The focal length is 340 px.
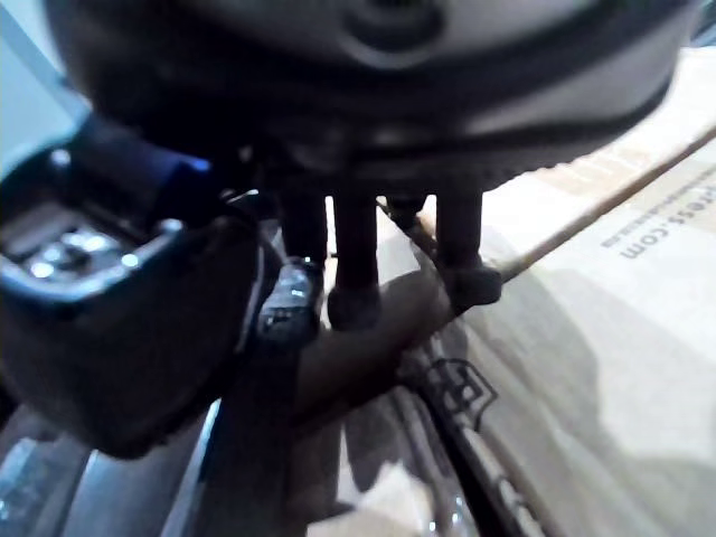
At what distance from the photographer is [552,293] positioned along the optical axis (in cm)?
11.7

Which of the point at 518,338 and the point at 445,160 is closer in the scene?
the point at 445,160

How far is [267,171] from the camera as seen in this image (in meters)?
0.06

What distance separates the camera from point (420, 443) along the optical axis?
0.09 meters

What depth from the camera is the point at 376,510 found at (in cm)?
8.8

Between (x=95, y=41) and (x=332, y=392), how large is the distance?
0.336ft

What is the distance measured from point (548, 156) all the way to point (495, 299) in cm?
5.8

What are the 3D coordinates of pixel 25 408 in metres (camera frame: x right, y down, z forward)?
(-0.102, 0.040, 0.099)

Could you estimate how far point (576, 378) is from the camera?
9.6 cm

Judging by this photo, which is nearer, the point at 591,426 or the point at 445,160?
the point at 445,160

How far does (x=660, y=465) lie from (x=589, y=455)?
1.4 centimetres

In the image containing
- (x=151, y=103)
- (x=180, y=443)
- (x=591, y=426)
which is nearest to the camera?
(x=151, y=103)

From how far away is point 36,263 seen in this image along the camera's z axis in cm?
5.3

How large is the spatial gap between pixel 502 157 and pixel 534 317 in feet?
0.23

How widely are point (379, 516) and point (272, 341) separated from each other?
0.174ft

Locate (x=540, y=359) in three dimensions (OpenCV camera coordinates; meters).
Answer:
(0.053, 0.026, 0.103)

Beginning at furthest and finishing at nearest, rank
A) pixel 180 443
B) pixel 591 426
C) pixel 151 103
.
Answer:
pixel 180 443 → pixel 591 426 → pixel 151 103

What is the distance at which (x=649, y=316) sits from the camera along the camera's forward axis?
101mm

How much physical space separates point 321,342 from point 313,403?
0.066ft

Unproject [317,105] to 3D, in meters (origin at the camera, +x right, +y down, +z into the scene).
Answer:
(-0.007, -0.025, 0.051)

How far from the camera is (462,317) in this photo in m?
0.12

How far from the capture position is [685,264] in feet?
0.35

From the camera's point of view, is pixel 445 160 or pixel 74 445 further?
pixel 74 445
